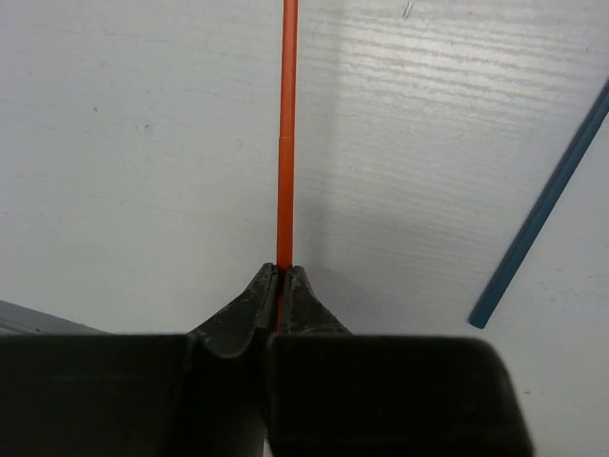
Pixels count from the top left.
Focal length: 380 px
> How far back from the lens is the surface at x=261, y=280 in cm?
Roughly 12.3 cm.
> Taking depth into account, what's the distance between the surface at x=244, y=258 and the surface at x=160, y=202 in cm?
Roughly 5.8 cm.
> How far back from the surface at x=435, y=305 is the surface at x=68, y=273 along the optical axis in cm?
Roughly 5.2 cm.
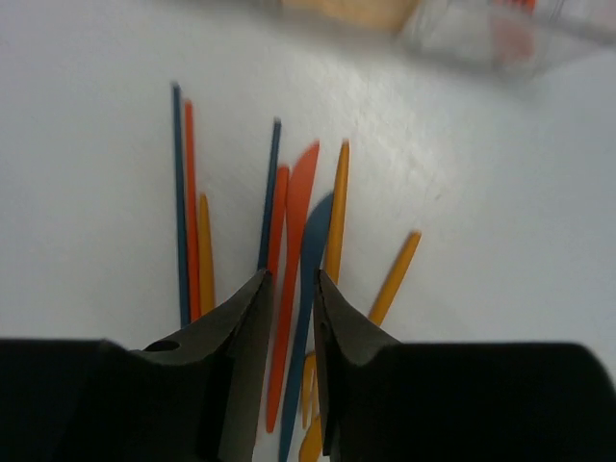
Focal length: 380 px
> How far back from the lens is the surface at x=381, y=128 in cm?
Roughly 22.0 cm.
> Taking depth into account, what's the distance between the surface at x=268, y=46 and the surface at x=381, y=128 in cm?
Roughly 8.0 cm.
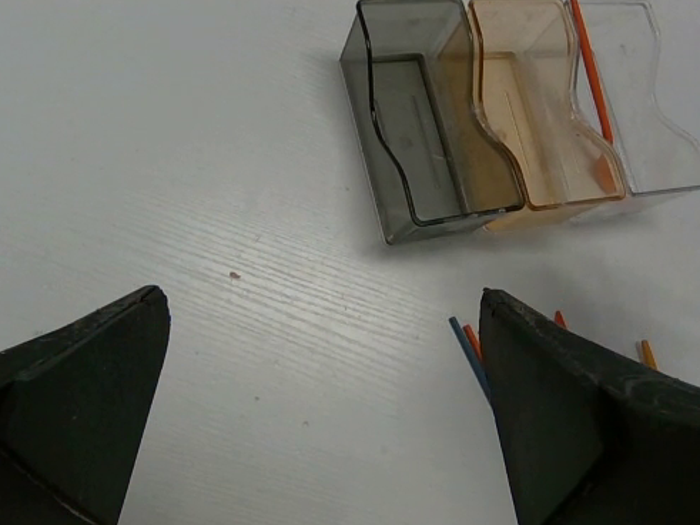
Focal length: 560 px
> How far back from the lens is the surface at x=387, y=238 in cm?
Roughly 39.7 cm.
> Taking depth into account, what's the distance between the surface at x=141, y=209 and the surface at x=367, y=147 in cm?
Roughly 16.4 cm.
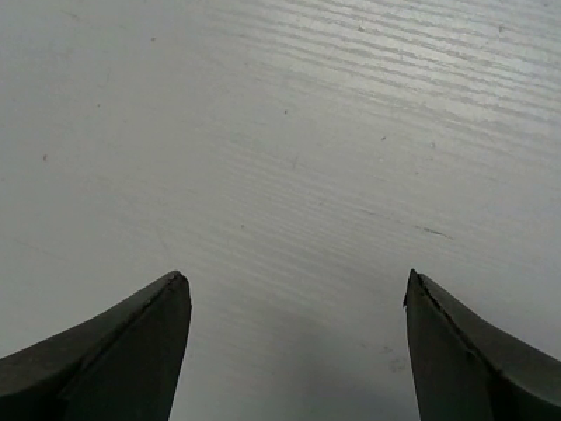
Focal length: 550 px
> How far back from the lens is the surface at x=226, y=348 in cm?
Roughly 23.6 cm.
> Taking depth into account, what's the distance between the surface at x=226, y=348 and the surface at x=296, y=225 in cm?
Roughly 6.2 cm.
